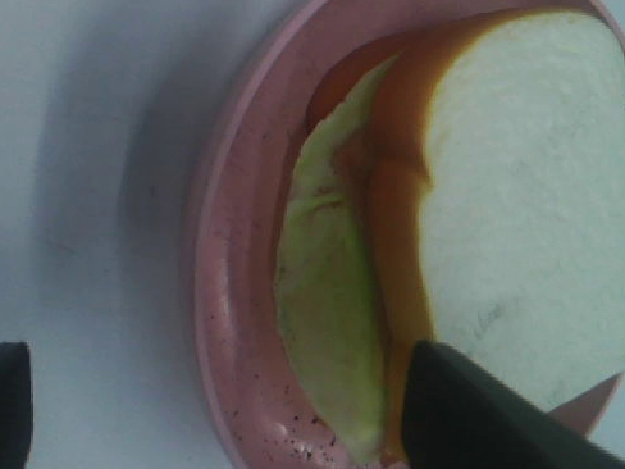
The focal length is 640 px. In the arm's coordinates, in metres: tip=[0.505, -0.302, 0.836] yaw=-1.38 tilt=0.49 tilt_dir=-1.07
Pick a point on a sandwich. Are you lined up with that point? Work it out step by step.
Sandwich: pixel (503, 221)
Going straight down, the gripper lands at: (92, 273)
Offset right in the image ≈ 0.111 m
Offset up in the image ≈ 0.016 m
Image right, in the arm's axes = (cos(yaw), sin(yaw)) = (cos(-1.38), sin(-1.38)) = (0.190, -0.982)
Image up, in the arm's axes = (-sin(yaw), cos(yaw)) = (0.982, 0.190)
Move = offset right × image right + offset up × image up = 0.111 × (0.190, -0.982) + 0.016 × (0.982, 0.190) = (0.037, -0.106) m
Target = tip + move = (0.505, -0.302) + (0.037, -0.106) = (0.542, -0.408) m
Length of the move = √(0.037² + (-0.106)²) = 0.112 m
Lined up (within 0.02 m)? 0.112 ≥ 0.02, so no
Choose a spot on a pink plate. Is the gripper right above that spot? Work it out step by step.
Pink plate: pixel (240, 326)
Going straight down, the gripper lands at: (92, 273)
Offset right in the image ≈ 0.045 m
Offset up in the image ≈ -0.021 m
Image right, in the arm's axes = (cos(yaw), sin(yaw)) = (cos(-1.38), sin(-1.38)) = (0.190, -0.982)
Image up, in the arm's axes = (-sin(yaw), cos(yaw)) = (0.982, 0.190)
Move = offset right × image right + offset up × image up = 0.045 × (0.190, -0.982) + (-0.021) × (0.982, 0.190) = (-0.012, -0.048) m
Target = tip + move = (0.505, -0.302) + (-0.012, -0.048) = (0.493, -0.350) m
Length of the move = √((-0.012)² + (-0.048)²) = 0.049 m
Lined up (within 0.02 m)? 0.049 ≥ 0.02, so no
